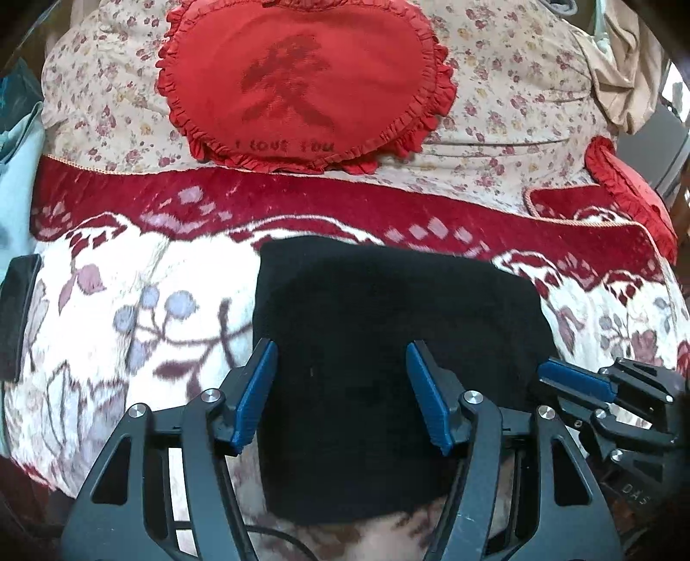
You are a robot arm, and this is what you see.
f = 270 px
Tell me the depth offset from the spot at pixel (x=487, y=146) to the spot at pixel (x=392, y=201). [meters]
-0.115
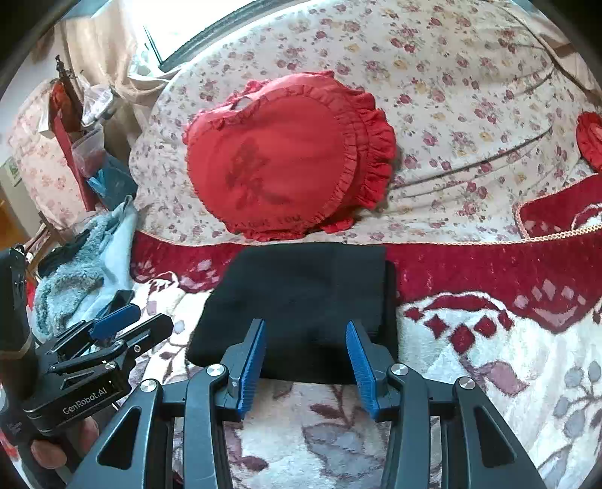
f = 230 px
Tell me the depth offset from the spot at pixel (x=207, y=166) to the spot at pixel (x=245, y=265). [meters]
-0.125
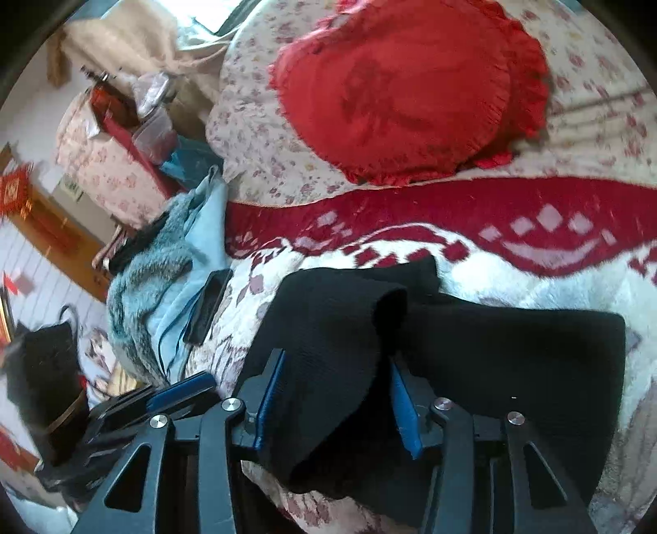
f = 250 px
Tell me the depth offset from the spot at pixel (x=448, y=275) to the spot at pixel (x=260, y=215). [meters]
0.349
